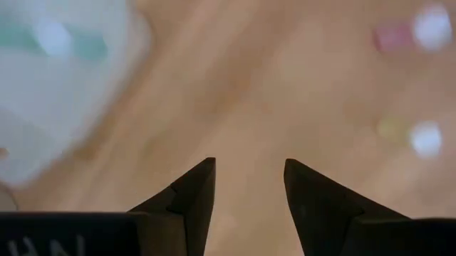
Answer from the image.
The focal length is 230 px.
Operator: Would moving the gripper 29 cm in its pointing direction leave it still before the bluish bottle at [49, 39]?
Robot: no
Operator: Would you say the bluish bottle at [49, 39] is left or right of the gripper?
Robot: left
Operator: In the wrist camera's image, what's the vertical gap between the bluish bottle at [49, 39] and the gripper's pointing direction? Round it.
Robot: 6 cm up
